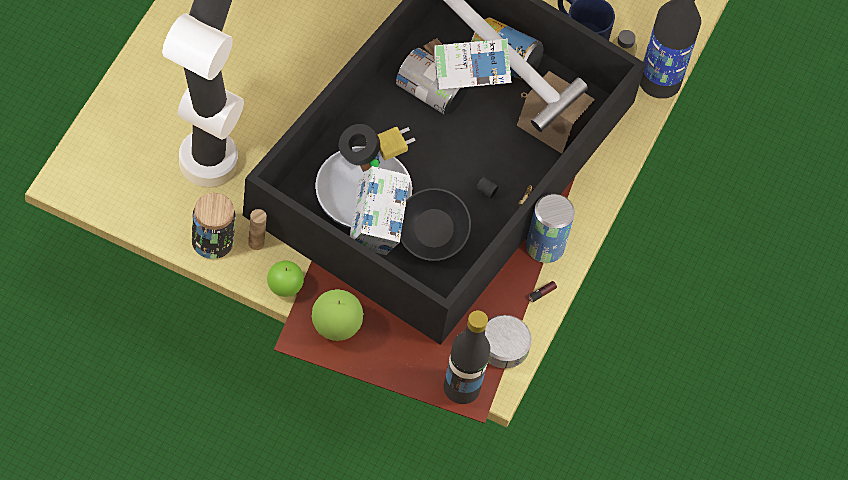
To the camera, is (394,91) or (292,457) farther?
(292,457)

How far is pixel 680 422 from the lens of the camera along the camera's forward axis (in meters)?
5.024

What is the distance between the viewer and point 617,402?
5033mm

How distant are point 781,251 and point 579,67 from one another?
87.8cm

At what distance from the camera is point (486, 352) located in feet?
13.486

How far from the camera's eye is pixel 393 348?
14.001 feet

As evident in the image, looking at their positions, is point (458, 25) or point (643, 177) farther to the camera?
point (643, 177)

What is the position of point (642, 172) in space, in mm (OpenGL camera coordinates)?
(441, 136, -5304)

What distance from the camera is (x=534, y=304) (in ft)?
14.231

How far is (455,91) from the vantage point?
14.584ft

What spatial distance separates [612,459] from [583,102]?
0.839 metres

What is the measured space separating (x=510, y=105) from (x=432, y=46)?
0.171 meters

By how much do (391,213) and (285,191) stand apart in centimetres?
23.2

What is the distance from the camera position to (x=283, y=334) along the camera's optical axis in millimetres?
4261

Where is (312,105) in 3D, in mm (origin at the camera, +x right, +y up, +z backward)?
(-184, 222, -4347)

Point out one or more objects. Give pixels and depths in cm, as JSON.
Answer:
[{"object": "charger", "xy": [393, 142], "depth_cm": 438.2}]

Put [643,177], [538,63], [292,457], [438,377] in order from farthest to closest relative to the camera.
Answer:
[643,177]
[292,457]
[538,63]
[438,377]

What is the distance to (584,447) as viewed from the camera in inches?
195.95
